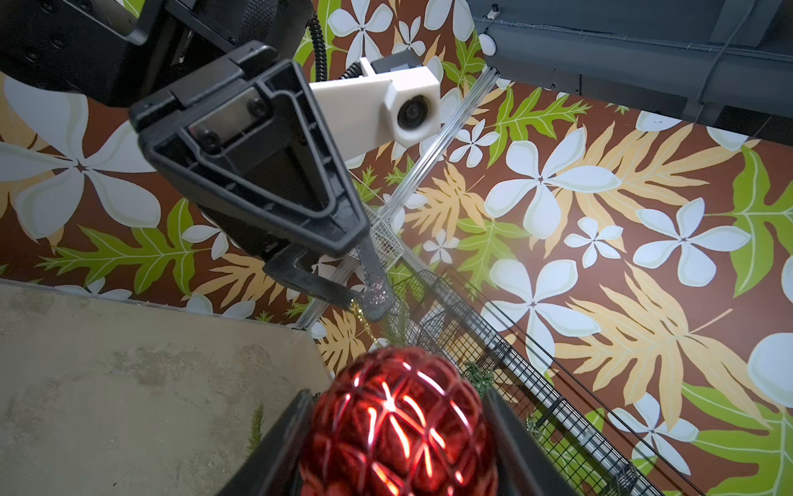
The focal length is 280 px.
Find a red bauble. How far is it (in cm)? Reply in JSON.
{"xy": [400, 435], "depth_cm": 6.4}
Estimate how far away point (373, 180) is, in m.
0.79
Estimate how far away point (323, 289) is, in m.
0.14
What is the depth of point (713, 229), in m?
0.47
